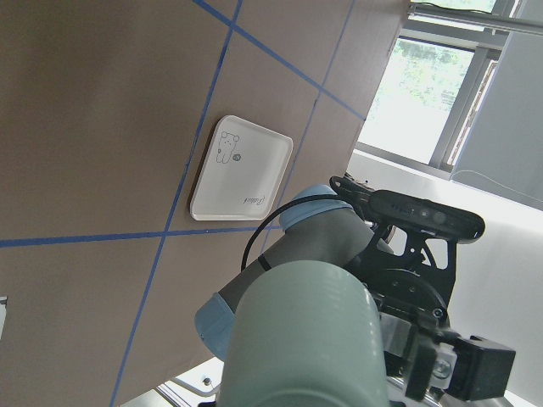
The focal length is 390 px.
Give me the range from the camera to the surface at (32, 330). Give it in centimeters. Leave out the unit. 59.4
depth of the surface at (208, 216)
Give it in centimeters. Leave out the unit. 84.2
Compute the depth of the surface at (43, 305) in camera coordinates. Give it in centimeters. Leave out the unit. 59.4
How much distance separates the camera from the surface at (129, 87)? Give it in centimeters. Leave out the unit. 56.9
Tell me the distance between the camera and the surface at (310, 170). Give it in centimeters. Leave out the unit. 117.9
